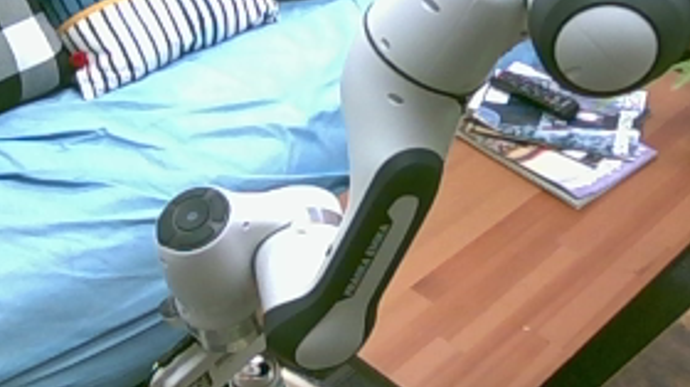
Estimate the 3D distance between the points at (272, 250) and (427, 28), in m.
0.272
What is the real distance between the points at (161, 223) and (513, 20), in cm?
36.4
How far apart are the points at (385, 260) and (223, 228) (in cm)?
14.9
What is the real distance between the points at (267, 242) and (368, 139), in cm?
17.3
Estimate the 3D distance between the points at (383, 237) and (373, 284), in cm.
5.5
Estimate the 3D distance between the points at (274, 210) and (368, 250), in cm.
12.6
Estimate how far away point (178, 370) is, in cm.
97.0
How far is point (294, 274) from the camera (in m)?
0.870
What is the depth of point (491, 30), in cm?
75.9
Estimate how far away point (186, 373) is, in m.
0.970
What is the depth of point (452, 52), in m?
0.761
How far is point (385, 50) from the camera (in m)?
0.771
